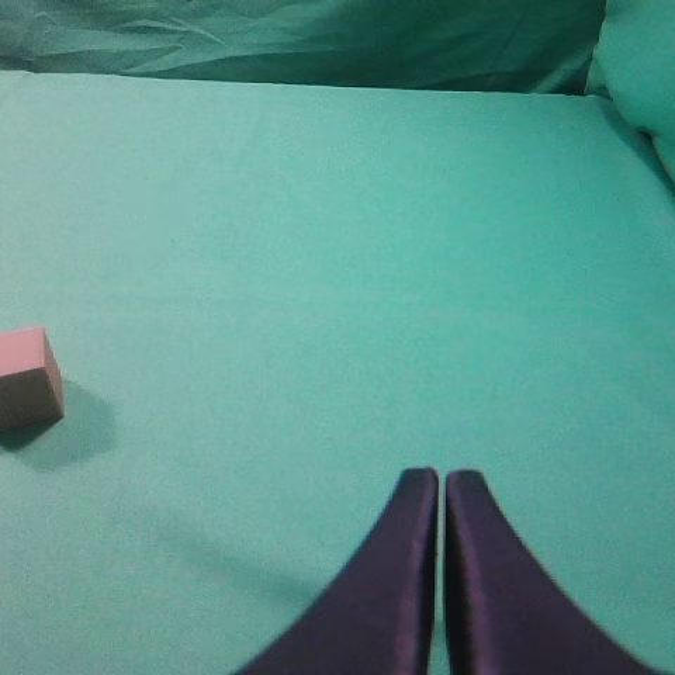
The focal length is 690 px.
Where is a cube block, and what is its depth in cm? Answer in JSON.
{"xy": [24, 373], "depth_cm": 28.7}
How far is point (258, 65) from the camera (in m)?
0.653
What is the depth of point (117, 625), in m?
0.238
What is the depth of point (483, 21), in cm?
63.4
